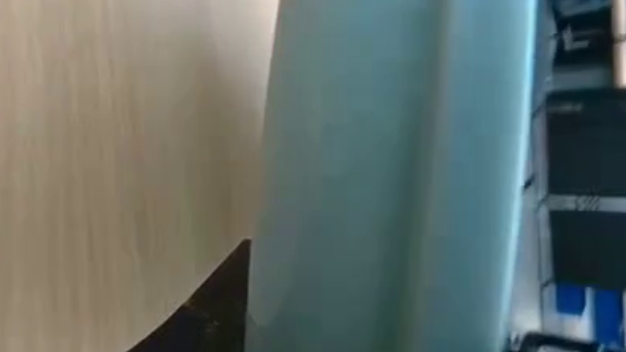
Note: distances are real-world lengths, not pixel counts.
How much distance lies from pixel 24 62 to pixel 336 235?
140 millimetres

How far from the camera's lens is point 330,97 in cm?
6.2

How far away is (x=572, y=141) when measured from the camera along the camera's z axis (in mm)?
3920

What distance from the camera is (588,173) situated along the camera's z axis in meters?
3.926

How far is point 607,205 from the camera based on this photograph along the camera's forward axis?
3.949 meters

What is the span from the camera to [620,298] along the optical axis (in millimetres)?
4141

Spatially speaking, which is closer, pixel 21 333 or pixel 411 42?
pixel 411 42

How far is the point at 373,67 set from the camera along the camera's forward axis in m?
0.061

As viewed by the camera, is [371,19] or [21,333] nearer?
[371,19]

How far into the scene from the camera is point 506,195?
0.063 meters

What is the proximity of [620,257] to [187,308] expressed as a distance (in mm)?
4563

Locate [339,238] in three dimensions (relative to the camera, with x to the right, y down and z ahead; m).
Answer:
(0.003, 0.007, 0.062)

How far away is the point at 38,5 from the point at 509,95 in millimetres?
154

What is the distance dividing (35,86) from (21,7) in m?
0.025

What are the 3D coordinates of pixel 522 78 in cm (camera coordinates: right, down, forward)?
(2.4, -1.1, 6.3)

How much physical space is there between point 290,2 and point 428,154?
0.026m

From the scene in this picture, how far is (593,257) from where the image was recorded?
414.3 centimetres

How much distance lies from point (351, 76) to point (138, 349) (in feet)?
0.136

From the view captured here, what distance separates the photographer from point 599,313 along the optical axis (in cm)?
425.3

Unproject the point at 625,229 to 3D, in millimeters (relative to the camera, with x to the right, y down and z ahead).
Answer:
(2175, 373, 3937)

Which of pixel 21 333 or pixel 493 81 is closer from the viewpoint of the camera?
pixel 493 81
